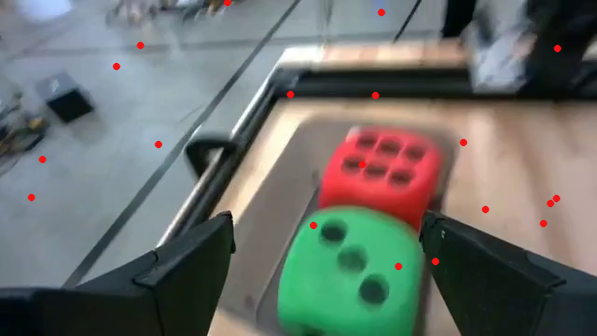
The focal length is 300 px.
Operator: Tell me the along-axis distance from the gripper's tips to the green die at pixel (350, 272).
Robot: About 0.046 meters.
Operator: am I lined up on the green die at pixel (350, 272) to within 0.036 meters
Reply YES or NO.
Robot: NO.
